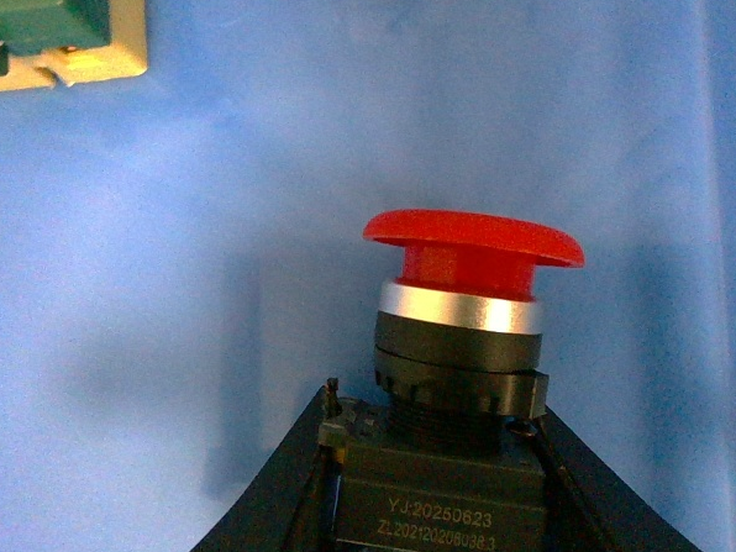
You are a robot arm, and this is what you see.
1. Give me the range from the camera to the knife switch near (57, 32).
roughly 3.8 in
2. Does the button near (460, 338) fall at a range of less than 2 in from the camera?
nope
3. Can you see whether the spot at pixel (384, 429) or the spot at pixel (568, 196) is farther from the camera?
the spot at pixel (568, 196)
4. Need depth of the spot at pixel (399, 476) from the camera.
roughly 2.9 in
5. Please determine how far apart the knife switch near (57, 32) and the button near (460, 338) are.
roughly 3.8 in
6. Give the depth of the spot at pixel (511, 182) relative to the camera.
roughly 4.5 in
